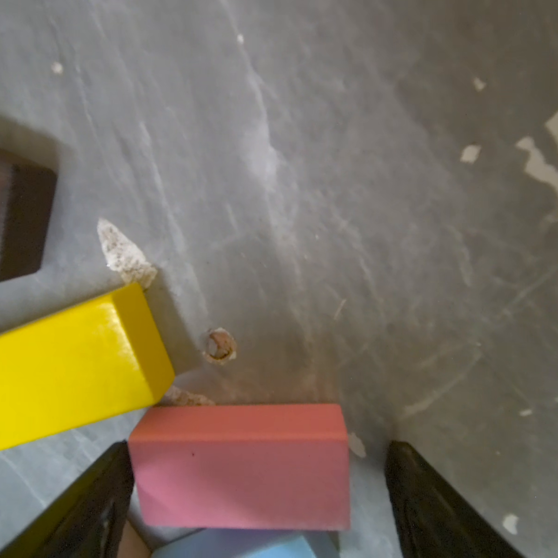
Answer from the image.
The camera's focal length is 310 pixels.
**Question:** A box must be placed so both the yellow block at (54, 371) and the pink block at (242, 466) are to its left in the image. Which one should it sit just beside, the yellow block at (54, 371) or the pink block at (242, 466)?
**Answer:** the pink block

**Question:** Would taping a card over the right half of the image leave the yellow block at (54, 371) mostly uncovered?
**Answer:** yes

